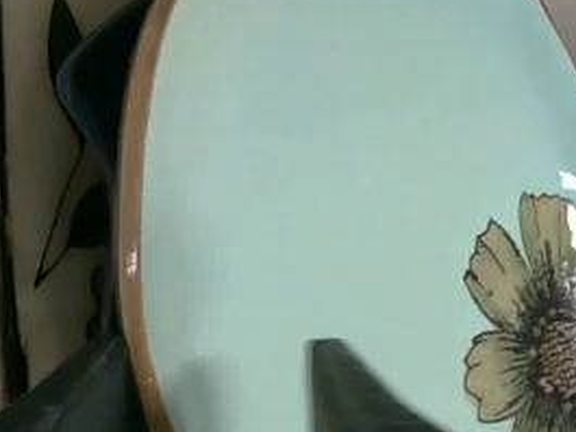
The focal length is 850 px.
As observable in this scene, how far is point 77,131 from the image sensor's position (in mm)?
211

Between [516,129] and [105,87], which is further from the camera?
[516,129]

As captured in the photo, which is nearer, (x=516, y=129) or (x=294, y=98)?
(x=294, y=98)

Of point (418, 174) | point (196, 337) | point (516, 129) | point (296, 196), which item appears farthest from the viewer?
point (516, 129)

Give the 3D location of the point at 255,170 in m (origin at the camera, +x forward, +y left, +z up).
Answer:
(0.176, 0.007, 0.009)

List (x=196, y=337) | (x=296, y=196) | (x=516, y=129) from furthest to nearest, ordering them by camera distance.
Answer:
(x=516, y=129), (x=296, y=196), (x=196, y=337)

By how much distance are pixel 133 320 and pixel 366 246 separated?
72 mm

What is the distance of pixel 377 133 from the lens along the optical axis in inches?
8.17

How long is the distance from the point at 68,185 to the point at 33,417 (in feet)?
0.38

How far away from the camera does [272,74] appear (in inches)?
7.23

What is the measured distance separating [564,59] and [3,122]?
0.545 ft

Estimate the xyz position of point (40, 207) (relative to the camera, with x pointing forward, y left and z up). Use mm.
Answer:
(205, 60, 2)

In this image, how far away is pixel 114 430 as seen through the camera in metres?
0.13

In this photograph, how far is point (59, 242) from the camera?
20.7cm

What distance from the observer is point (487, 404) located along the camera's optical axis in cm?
23.2

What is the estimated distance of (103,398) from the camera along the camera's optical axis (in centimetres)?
11.9

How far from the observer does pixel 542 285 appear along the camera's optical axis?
25.4 centimetres

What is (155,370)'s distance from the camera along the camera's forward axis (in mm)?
145

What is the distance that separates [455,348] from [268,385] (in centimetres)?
7.2

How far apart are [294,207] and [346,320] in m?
0.03

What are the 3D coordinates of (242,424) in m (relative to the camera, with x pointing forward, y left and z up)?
(0.162, 0.009, -0.040)

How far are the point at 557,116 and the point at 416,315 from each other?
3.57 inches

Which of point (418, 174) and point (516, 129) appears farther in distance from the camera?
point (516, 129)
